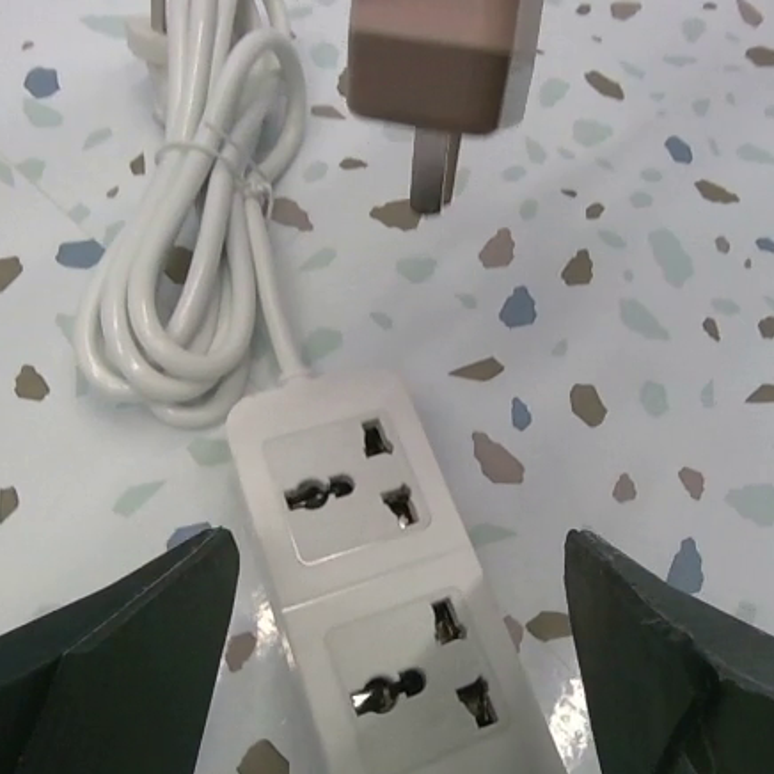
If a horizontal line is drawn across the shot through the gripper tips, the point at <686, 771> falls below it.
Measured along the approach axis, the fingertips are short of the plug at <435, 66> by 3 cm.
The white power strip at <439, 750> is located 5 cm from the end effector's fingertips.
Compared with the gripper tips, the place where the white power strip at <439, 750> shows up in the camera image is lower.
